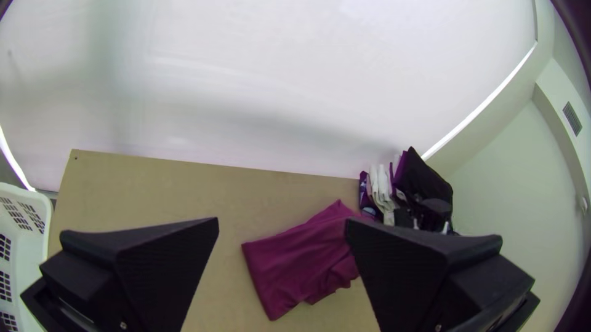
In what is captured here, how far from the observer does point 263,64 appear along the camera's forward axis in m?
0.389

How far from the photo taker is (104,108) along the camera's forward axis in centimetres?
34.2

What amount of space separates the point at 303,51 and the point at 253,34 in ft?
0.360

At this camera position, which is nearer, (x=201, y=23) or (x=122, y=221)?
(x=201, y=23)

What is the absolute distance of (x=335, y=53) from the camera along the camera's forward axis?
397 millimetres

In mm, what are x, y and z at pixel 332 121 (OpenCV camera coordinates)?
(148, -139, 582)

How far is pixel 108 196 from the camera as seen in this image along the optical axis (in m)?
0.347

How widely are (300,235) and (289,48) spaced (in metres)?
0.416

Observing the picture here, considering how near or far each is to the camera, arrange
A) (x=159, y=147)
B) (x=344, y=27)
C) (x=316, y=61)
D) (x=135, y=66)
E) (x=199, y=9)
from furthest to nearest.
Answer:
(x=159, y=147), (x=316, y=61), (x=344, y=27), (x=135, y=66), (x=199, y=9)

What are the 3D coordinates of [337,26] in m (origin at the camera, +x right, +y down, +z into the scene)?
(0.113, -0.285, 0.341)

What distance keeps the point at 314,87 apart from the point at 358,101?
15.3 cm

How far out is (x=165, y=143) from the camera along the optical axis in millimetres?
490

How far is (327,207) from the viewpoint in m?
0.621

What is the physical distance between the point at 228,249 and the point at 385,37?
1.938 ft

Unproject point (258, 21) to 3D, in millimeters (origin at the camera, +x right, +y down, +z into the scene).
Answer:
(-40, -264, 308)

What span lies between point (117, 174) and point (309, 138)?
20.81 inches

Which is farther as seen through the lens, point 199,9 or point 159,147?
point 159,147

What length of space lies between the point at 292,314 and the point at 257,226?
8.91 inches

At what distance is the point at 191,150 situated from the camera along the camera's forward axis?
0.535 m

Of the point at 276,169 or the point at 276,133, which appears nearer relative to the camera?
the point at 276,133

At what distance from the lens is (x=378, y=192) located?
64.4cm

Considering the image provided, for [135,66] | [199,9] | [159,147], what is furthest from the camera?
[159,147]

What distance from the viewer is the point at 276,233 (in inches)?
19.73
